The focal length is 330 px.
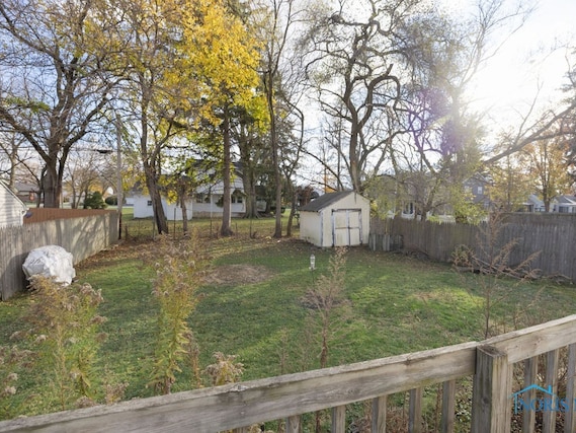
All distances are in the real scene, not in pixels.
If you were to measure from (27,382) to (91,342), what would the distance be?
2.11 metres

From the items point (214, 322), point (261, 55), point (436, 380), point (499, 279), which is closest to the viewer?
point (436, 380)

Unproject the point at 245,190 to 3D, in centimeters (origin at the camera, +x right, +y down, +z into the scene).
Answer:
(-367, -229, 2884)

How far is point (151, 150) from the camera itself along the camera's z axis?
53.5ft

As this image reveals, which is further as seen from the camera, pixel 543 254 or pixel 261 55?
pixel 261 55

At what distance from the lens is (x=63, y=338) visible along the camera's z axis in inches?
91.9

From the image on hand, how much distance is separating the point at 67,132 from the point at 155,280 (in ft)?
29.6

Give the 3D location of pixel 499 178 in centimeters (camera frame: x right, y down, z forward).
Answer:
(1489, -264, 2278)

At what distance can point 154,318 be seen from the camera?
228 inches

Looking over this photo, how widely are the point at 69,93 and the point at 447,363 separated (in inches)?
457

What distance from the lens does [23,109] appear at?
1045 centimetres

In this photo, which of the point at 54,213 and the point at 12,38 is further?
the point at 54,213

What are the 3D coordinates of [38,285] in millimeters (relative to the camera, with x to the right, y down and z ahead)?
(-1821, 504, 2474)

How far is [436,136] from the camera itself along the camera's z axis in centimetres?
1369

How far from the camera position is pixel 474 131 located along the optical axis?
12647mm

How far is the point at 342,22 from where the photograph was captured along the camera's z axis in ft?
48.3

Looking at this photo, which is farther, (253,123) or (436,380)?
(253,123)

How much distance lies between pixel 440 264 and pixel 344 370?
36.3 feet

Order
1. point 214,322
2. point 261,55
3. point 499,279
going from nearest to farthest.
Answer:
point 214,322 → point 499,279 → point 261,55

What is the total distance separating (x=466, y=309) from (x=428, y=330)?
1.52 meters

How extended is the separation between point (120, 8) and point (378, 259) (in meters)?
11.3

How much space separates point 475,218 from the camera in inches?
485

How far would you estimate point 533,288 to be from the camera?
26.4 feet
